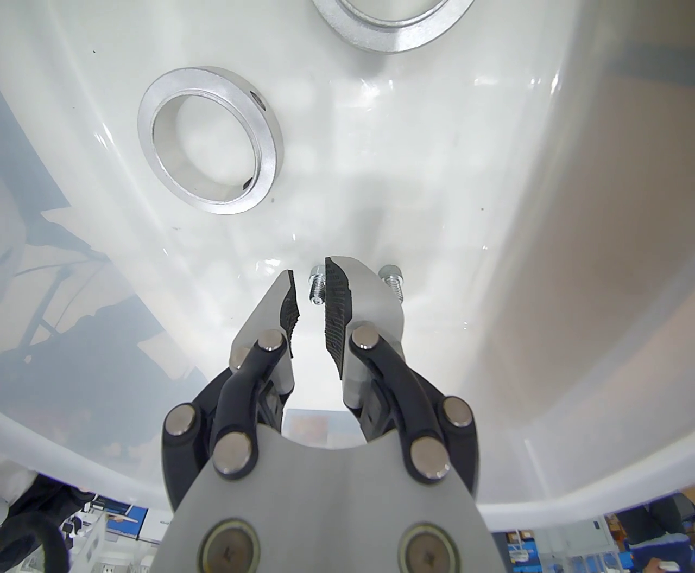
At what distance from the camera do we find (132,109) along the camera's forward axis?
9.7 cm

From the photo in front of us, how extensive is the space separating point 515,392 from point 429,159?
12.2 centimetres

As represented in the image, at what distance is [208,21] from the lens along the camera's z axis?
7.9 cm

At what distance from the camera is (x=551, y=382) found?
0.104 m

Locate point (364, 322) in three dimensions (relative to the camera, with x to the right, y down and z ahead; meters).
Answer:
(0.010, 0.017, 0.097)

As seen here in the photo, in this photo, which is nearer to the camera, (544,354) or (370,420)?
(370,420)

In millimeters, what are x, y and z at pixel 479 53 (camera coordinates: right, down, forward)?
(46, -72, 78)

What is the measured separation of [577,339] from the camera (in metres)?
0.090

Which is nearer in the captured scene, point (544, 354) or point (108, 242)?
point (544, 354)

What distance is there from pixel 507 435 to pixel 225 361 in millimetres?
198

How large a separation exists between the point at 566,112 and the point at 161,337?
0.243 m

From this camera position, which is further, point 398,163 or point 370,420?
point 398,163

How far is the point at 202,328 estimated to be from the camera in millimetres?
186

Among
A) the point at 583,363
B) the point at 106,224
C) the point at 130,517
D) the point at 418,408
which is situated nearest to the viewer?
the point at 418,408

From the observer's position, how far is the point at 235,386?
0.072 m

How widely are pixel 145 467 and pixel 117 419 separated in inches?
1.07

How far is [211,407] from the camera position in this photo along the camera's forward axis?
0.242 ft

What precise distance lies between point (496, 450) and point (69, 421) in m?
0.178

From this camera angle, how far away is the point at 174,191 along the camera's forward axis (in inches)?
4.10

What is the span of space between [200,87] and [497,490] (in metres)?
0.194

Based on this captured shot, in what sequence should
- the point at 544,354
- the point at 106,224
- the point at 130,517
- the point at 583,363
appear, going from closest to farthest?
the point at 583,363
the point at 544,354
the point at 106,224
the point at 130,517

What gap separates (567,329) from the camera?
0.096 meters

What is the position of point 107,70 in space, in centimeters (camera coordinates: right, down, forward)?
(-8.4, -7.5, 8.8)
